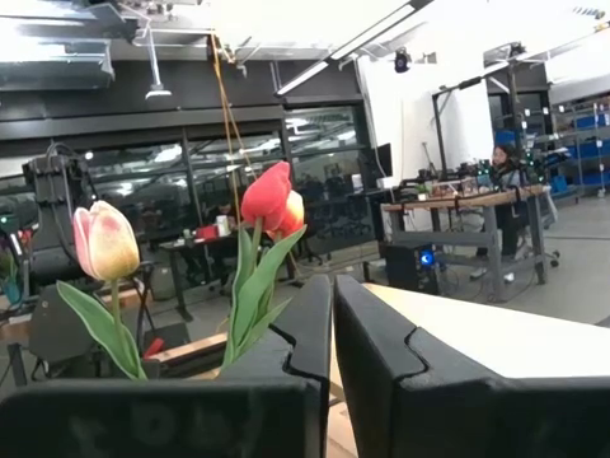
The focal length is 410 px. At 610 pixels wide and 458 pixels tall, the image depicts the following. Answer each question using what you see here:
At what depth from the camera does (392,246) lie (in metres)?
3.786

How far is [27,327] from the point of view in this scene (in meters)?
1.429

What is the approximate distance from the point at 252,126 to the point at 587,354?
15.861 ft

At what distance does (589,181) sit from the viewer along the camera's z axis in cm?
551.1

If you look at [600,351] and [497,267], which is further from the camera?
[497,267]

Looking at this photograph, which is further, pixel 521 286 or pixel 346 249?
pixel 346 249

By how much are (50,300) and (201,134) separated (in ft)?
14.800

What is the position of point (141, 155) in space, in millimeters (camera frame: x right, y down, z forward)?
(-1789, -802, 4484)

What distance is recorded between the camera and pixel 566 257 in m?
4.032

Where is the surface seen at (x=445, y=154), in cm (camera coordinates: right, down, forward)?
(169.6, -90.0, 498.0)

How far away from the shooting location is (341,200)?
17.342ft

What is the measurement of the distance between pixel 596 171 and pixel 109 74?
6043mm

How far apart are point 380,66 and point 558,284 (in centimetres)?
311.7

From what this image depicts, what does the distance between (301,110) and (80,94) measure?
2464 mm

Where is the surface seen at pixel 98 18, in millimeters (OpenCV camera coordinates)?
(-1492, -1521, 2922)

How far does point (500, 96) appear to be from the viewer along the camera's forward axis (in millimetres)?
4964

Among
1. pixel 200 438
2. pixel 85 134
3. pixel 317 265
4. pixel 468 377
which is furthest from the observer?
pixel 317 265

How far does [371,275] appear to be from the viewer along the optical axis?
4.534 meters

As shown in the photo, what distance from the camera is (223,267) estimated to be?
4926 mm

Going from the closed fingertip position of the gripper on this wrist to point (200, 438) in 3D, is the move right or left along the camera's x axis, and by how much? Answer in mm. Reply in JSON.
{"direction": "left", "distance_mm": 18}

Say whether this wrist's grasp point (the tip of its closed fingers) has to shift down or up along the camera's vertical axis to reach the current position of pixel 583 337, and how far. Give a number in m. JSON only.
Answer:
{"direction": "down", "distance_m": 0.065}

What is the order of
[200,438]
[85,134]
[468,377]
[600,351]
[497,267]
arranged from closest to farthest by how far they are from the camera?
[200,438]
[468,377]
[600,351]
[497,267]
[85,134]

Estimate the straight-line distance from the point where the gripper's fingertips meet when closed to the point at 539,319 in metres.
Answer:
0.326

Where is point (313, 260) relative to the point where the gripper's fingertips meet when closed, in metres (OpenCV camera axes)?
(0.095, 0.372, 5.113)

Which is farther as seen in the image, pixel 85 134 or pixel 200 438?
pixel 85 134

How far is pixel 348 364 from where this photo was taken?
0.086m

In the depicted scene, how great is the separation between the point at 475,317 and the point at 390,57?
5.173 meters
